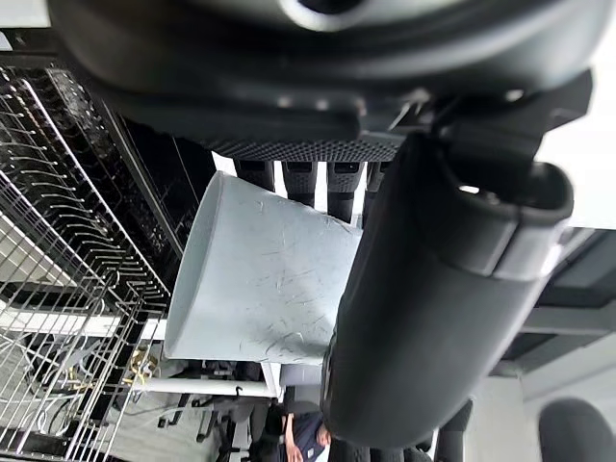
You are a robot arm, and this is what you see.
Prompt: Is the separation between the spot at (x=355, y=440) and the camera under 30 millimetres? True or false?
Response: false

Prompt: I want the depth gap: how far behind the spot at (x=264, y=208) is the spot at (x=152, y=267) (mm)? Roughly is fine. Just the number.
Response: 446

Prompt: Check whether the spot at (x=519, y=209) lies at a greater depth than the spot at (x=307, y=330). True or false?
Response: false

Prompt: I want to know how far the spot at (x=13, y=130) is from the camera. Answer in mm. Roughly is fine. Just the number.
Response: 329

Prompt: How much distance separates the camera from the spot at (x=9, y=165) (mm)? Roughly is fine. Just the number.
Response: 359

